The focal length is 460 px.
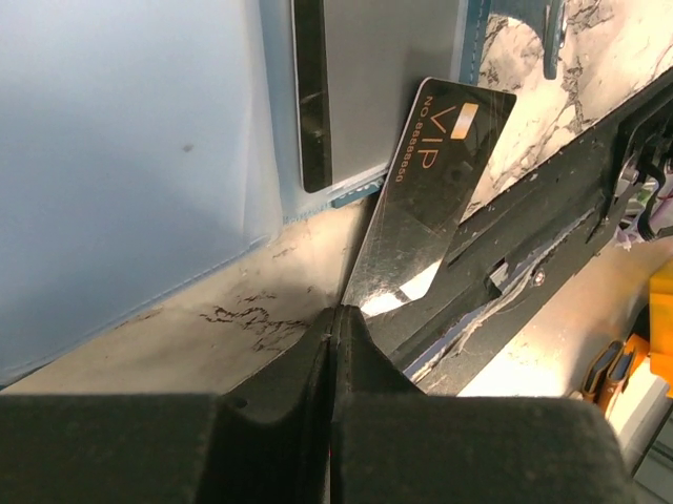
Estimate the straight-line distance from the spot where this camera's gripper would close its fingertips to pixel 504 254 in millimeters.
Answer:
119

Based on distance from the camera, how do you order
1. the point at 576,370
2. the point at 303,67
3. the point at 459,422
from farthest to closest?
the point at 576,370 > the point at 303,67 > the point at 459,422

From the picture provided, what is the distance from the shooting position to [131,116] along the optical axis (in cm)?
6.8

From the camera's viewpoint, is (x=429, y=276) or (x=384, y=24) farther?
(x=429, y=276)

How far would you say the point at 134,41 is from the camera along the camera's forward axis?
2.56 inches

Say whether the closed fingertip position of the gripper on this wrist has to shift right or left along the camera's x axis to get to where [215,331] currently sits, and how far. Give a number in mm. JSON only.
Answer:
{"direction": "left", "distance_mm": 31}

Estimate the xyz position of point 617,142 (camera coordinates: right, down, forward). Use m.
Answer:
(0.172, -0.067, 0.270)

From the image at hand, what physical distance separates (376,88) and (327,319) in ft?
0.202

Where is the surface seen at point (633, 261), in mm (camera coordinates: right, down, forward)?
(315, 10, 465)

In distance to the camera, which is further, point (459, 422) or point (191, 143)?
point (191, 143)

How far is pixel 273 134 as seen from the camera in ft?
0.307

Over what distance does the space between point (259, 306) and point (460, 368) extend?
0.156m

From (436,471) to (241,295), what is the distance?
96mm

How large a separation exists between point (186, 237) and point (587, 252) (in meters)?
0.316

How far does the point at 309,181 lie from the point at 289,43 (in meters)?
0.030

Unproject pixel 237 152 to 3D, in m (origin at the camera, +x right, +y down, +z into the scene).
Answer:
(-0.018, -0.018, 0.084)

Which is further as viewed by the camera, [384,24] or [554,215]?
[554,215]

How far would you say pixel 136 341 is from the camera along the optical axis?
105mm

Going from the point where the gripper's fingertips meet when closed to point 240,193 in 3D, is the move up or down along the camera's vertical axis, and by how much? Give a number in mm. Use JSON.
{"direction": "up", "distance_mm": 32}

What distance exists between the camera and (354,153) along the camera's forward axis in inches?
4.42

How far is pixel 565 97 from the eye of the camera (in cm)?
19.9

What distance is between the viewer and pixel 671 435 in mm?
2105

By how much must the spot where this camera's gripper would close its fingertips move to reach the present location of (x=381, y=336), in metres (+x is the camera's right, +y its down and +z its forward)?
(0.018, 0.013, 0.029)

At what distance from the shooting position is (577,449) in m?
0.030

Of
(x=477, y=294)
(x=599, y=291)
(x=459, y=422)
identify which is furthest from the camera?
(x=599, y=291)

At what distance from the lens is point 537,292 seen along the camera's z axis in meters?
0.282

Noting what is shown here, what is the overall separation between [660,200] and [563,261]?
19.2 cm
